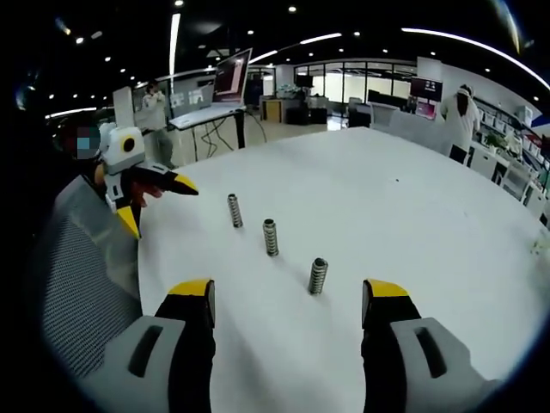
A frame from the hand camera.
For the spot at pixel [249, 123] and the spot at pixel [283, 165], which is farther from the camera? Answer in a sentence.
Seen from the camera, of the spot at pixel [249, 123] and the spot at pixel [283, 165] the further one is the spot at pixel [249, 123].

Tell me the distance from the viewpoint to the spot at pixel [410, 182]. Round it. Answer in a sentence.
Seen from the camera, the spot at pixel [410, 182] lies at a depth of 0.4 meters.

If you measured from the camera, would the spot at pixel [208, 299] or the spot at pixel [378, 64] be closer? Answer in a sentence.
In this photo, of the spot at pixel [208, 299] and the spot at pixel [378, 64], the one closer to the camera is the spot at pixel [208, 299].

